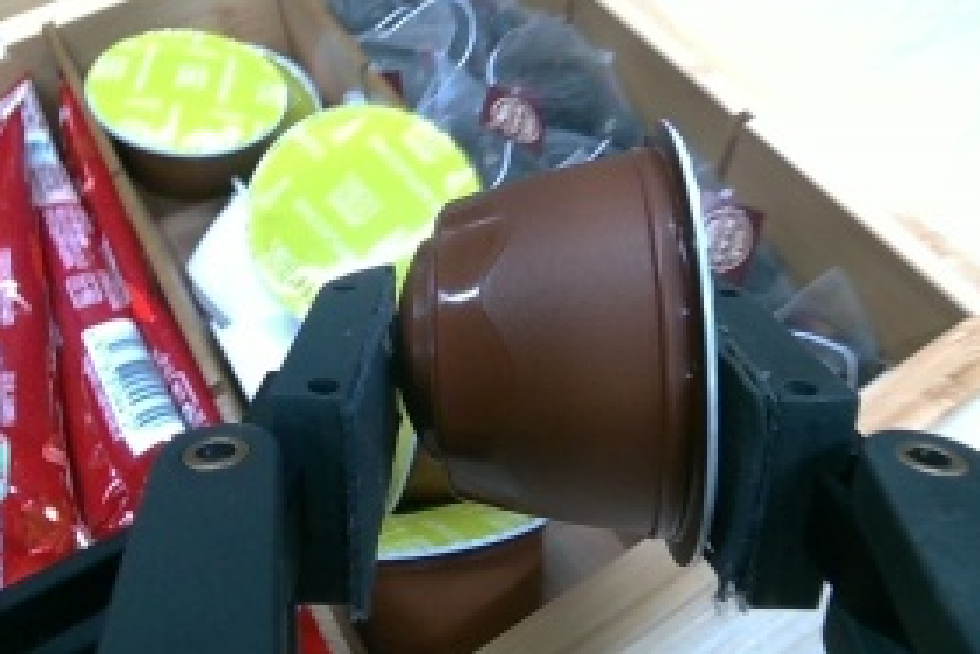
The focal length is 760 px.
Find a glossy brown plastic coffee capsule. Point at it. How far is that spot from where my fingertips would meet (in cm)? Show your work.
Where the fingertips would meet: pixel (530, 344), depth ≈ 11.4 cm
Glossy brown plastic coffee capsule: pixel (554, 306), depth ≈ 8.5 cm
Ahead = object depth - fingertip depth = 8.5 - 11.4 = -2.9 cm
Right of the fingertips ≈ 0.0 cm
Down from the fingertips ≈ -0.6 cm
Distance = sqrt(ahead^2 + right^2 + down^2) = sqrt((-2.9)^2 + 0.0^2 + (-0.6)^2) = 3.0 cm
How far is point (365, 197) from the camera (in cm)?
16.8
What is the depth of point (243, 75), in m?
0.220
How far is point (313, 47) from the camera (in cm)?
23.8
